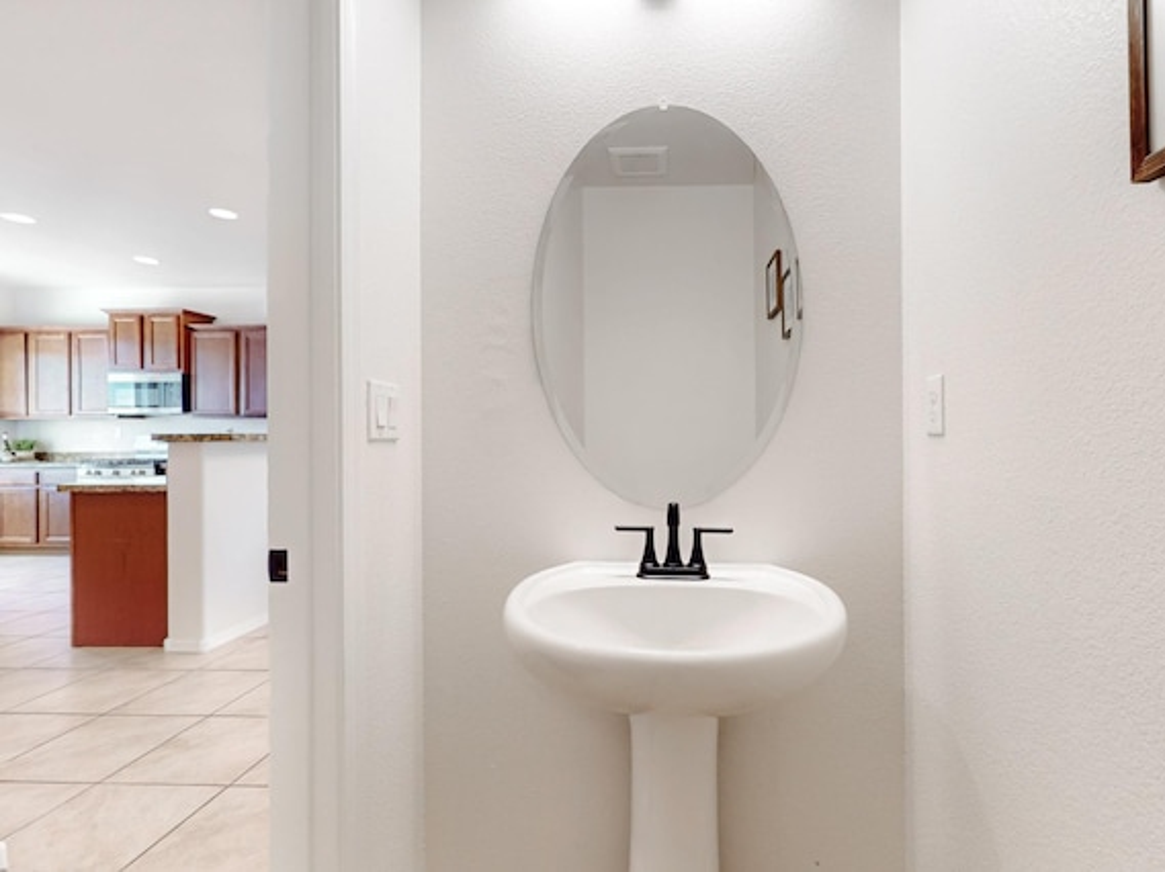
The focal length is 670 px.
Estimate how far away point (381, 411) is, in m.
1.34
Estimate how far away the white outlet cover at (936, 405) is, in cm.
133.2
